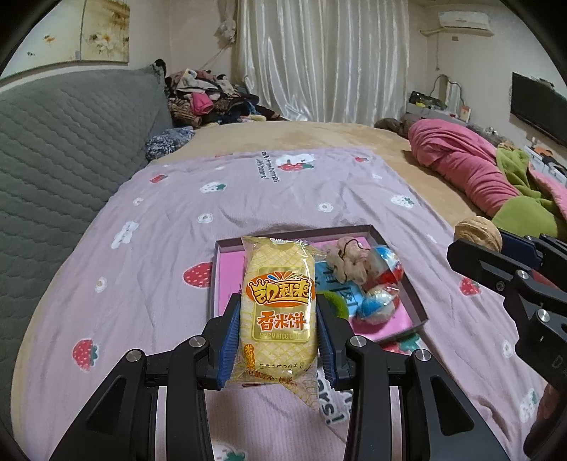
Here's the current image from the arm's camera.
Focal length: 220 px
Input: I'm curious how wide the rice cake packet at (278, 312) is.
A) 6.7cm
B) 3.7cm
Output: B)
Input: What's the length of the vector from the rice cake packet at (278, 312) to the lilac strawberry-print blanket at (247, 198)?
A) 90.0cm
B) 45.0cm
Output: B)
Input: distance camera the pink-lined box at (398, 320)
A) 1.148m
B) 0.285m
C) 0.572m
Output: B)
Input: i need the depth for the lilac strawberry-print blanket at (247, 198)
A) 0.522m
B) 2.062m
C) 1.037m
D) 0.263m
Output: A)
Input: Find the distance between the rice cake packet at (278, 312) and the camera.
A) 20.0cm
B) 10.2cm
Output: B)
